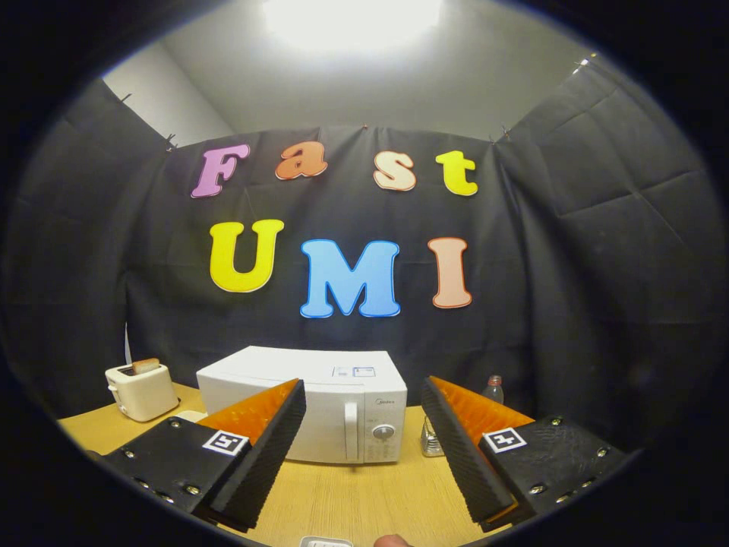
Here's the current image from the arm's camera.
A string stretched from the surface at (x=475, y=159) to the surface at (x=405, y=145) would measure 33.9 cm.
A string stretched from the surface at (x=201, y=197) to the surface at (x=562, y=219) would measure 140.8 cm.
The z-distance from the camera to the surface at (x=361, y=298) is 85.4 cm.
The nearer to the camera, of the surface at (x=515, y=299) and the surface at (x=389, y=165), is the surface at (x=515, y=299).
